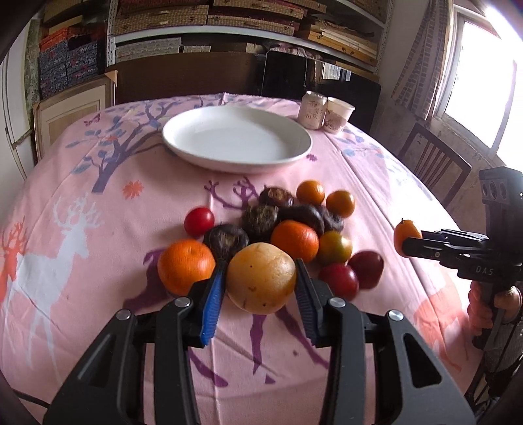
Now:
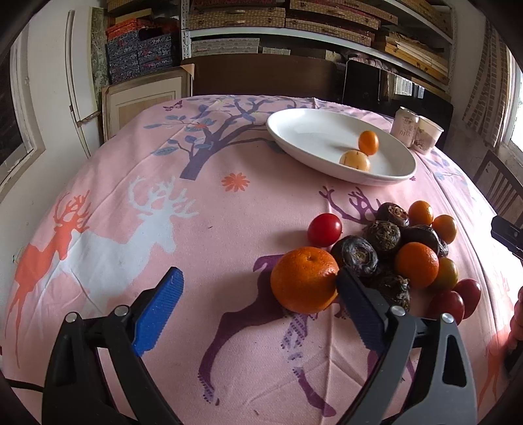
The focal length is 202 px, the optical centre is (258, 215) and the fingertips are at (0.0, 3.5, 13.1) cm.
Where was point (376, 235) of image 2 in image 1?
[249, 219]
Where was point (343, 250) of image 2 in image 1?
[210, 237]
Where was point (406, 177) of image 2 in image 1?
[294, 159]
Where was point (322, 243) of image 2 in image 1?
[196, 233]
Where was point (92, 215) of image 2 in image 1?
[29, 238]
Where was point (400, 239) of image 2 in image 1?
[276, 219]
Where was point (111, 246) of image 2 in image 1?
[45, 262]
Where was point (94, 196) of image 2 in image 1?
[29, 221]
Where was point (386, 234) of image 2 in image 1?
[258, 218]
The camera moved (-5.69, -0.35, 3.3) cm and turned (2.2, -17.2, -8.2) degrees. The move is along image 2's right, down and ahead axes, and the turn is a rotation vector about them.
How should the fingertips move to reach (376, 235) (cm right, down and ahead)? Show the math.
Match in image 1: (249, 219)
Lens distortion: too large to triangulate
Estimated depth: about 15.8 cm
Right of the camera: about 10.5 cm
Down from the camera: about 1.8 cm
From the fingertips = (right, down, depth) - fingertips = (10.5, 1.8, 15.8) - (0.0, 3.5, 13.1) = (10.5, -1.7, 2.7) cm
Between the fingers? no
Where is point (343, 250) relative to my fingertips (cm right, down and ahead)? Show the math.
Match in image 1: (210, 237)
Lens distortion: too large to triangulate
Estimated depth: about 14.5 cm
Right of the camera: about 6.5 cm
Down from the camera: about 2.8 cm
From the fingertips = (right, down, depth) - fingertips = (6.5, 2.8, 14.5) - (0.0, 3.5, 13.1) = (6.5, -0.7, 1.4) cm
Between the fingers? no
